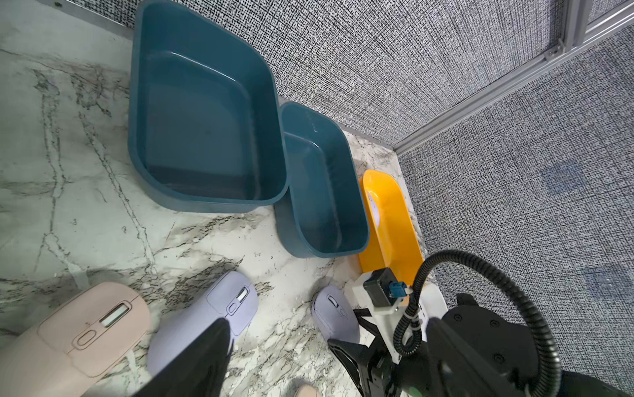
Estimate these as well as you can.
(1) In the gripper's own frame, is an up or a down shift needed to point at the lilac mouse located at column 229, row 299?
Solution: down
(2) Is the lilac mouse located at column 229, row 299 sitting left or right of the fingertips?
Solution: left
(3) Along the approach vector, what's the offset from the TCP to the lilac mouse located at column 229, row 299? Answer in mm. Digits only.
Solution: 100
